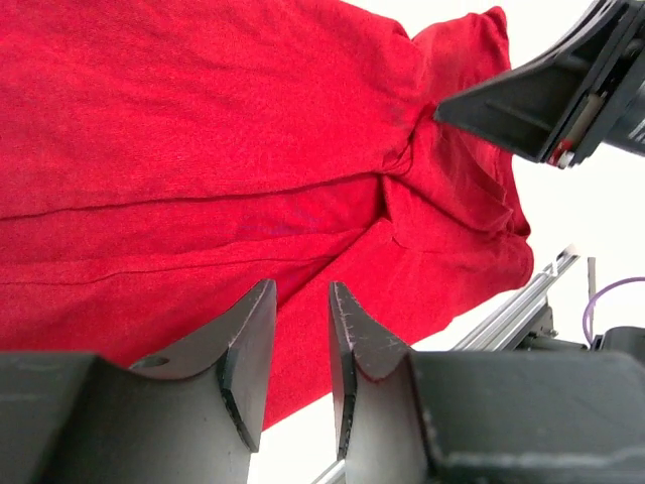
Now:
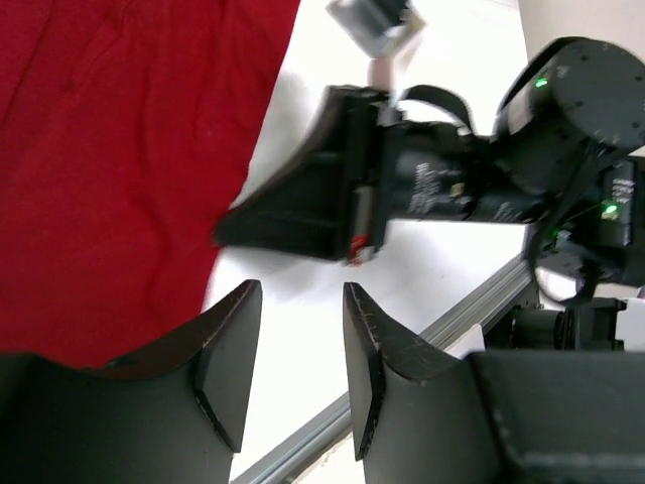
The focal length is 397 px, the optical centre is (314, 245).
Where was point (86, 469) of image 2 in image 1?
on the gripper
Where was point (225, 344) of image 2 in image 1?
on the gripper
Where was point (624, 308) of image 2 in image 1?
out of view
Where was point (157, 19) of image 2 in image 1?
out of view
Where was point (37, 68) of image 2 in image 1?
out of view
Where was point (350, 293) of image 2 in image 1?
on the gripper
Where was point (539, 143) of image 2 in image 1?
out of view
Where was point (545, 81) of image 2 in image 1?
out of view
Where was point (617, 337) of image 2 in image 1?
out of view
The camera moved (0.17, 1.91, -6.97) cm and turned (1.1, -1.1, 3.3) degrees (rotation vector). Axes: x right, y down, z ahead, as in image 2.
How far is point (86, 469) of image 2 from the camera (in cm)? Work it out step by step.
In image 1: it moves with the camera, so can't triangulate
Depth ≈ 4.3 cm
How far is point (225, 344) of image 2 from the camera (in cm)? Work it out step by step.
In image 1: it moves with the camera, so can't triangulate
Depth ≈ 9.1 cm
